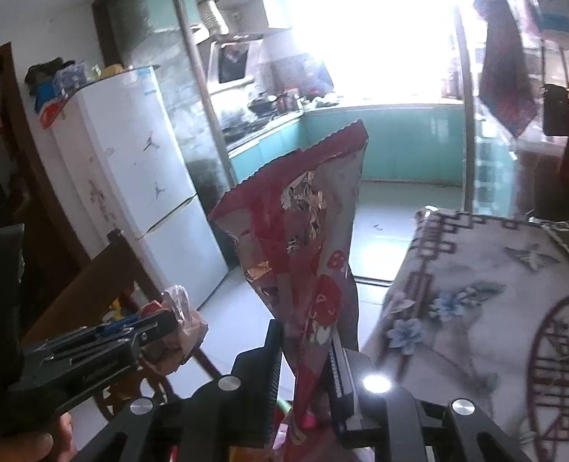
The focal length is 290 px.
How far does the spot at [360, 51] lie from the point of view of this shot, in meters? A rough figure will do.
2.45 meters
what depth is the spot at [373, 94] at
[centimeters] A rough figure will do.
257 centimeters
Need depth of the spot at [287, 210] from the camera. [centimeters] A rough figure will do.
10 centimeters
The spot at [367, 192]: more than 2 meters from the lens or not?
Yes
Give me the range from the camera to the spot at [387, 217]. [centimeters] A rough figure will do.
206 centimeters
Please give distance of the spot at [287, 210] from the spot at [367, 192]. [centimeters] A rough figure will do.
254 centimeters
